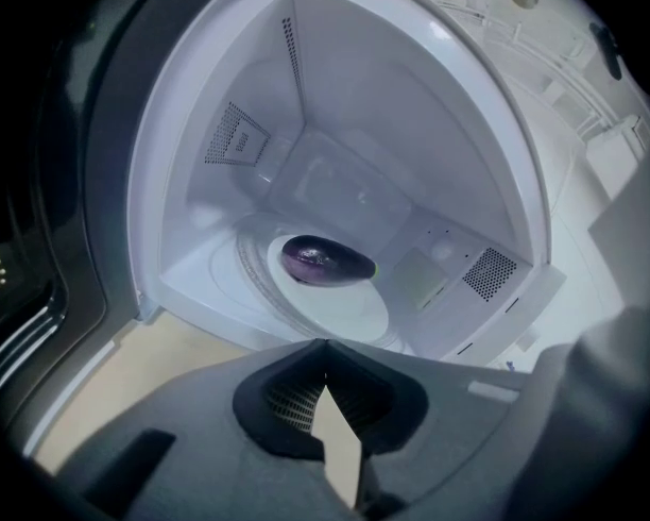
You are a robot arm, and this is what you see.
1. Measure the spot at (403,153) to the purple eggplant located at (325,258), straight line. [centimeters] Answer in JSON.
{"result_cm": 18.8}
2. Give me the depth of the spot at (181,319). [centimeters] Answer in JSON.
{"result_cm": 10.6}
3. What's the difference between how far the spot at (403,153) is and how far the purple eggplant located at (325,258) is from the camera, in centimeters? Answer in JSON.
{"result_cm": 4.5}
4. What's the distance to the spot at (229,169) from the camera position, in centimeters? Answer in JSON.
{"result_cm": 15.3}
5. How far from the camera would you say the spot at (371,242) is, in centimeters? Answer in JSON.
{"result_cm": 35.0}
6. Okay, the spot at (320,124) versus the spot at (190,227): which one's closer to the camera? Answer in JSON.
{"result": "spot at (190,227)"}
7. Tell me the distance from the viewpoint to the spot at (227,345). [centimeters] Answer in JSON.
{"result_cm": 11.7}
